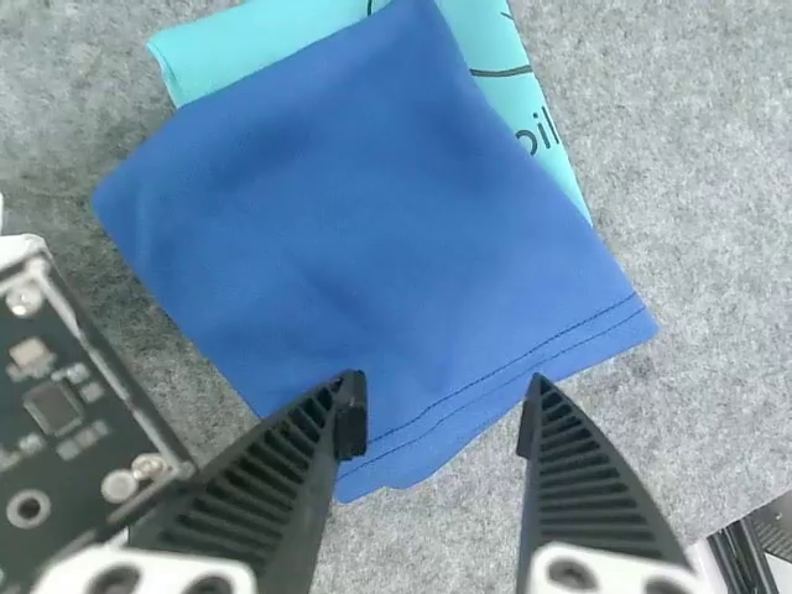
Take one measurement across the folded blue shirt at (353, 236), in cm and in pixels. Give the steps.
Physical size ≈ 15.9 cm
Opposite edges: (243, 79), (486, 425)
Size in pixels = √((486 - 243)² + (425 - 79)²) = 423 px
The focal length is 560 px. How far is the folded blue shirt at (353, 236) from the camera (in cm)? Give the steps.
Depth = focal length × physical size / size in pixels = 560 × 15.9 / 423 = 21.0 cm
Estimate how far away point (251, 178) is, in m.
0.200
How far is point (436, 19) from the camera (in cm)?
22.1
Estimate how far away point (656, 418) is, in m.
0.293
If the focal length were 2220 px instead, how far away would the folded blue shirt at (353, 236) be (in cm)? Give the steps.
Depth = focal length × physical size / size in pixels = 2220 × 15.9 / 423 = 83.4 cm
